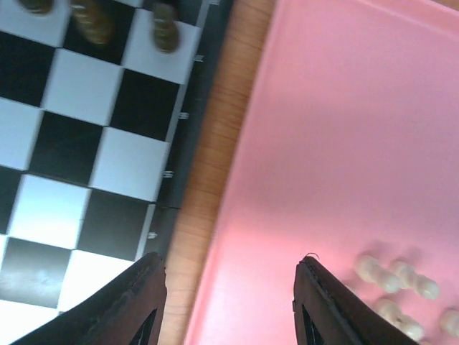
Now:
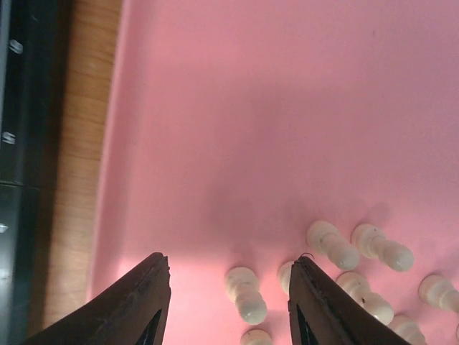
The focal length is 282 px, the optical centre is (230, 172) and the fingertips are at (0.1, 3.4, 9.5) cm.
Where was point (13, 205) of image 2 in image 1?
[165, 221]
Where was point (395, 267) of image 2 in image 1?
[425, 295]
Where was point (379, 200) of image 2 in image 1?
[413, 243]
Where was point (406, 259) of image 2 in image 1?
[434, 290]
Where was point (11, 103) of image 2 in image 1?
[174, 151]
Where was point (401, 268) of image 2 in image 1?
[430, 296]
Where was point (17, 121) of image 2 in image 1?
[177, 162]
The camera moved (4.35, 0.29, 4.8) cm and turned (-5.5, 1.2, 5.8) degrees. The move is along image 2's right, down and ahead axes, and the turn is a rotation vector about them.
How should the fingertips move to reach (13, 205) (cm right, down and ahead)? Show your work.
In image 1: (165, 221)
Lens distortion: small
With the camera's turn undone = (165, 221) rotated by (5.5, -1.2, -5.8) degrees = (164, 200)
Disparity in x = 164 - 13 = 151 px
Pixels from centre = 164 - 230 = -66 px
Depth = (focal length * move right - pixels from centre * move ahead) / disparity = (282 * 4.35 - (-66) * 4.8) / 151 = (1226.7 - (-316.8)) / 151 = 1543.5 / 151 = 10.2 cm
Right of the camera = (x - centre x) * depth / focal length = (13 - 230) * 10.2 / 282 = -7.8 cm
Down from the camera = (y - centre y) * depth / focal length = (205 - 172) * 10.2 / 282 = 1.2 cm
Offset = (right, down, depth) - fingertips = (-7.8, 1.2, 10.2) - (0.1, 3.4, 9.5) = (-7.9, -2.2, 0.7) cm
Between the fingers? no
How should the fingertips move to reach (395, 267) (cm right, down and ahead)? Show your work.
In image 1: (425, 295)
Lens distortion: too large to triangulate
Estimated depth ≈ 11.7 cm
Right of the camera ≈ 7.0 cm
Down from the camera ≈ 4.0 cm
Offset = (right, down, depth) - fingertips = (7.0, 4.0, 11.7) - (0.1, 3.4, 9.5) = (6.9, 0.6, 2.2) cm
Between the fingers? no
